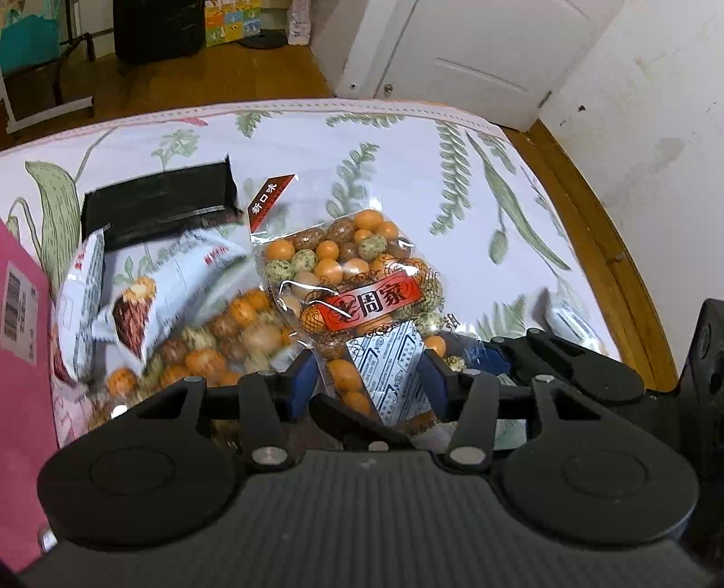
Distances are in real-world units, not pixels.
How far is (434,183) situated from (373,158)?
0.059m

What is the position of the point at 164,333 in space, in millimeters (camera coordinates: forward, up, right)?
(146, -27, -101)

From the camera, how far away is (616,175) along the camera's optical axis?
108.4 centimetres

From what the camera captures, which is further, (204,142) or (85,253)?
(204,142)

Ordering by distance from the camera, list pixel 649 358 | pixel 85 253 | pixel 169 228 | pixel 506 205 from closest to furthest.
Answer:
pixel 85 253 → pixel 169 228 → pixel 506 205 → pixel 649 358

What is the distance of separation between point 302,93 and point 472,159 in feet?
3.143

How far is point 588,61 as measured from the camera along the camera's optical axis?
102.0 cm

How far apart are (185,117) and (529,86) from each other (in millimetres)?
1458

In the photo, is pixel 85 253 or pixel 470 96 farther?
pixel 470 96

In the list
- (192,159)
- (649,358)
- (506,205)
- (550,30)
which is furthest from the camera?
(649,358)

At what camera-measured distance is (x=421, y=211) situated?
271mm

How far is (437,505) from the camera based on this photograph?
0.154 feet

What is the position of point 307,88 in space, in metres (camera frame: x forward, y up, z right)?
(1.081, 0.696, -0.215)

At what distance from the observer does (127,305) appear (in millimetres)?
137

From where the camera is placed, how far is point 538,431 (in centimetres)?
6.7

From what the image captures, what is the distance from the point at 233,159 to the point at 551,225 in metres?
0.329

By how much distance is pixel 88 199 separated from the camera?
0.177 meters

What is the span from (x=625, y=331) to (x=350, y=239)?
4.464ft

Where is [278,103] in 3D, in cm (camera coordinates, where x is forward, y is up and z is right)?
(31.8, 18.8, -9.4)

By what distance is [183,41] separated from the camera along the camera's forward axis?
930 mm

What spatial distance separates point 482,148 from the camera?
35.9cm

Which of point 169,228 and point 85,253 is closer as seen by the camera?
point 85,253

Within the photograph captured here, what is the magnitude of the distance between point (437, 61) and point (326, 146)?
1044mm
